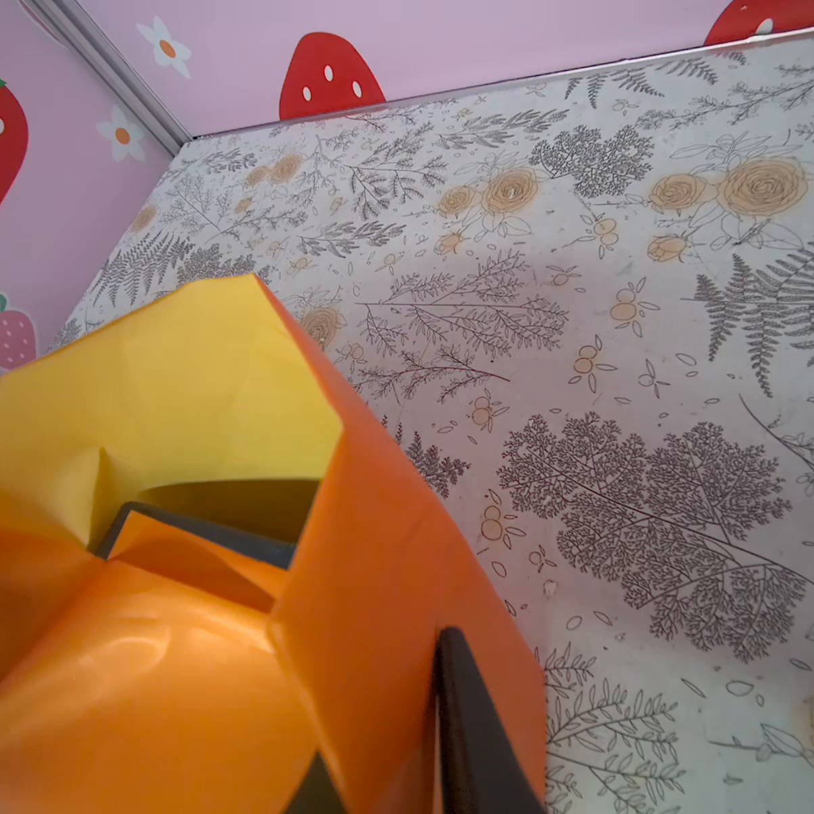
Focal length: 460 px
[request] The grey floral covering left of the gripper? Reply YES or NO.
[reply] NO
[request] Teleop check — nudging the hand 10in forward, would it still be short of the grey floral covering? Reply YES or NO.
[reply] NO
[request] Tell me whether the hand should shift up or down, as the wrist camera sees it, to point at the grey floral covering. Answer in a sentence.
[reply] Pointing the TCP at the grey floral covering means moving it in the image up.
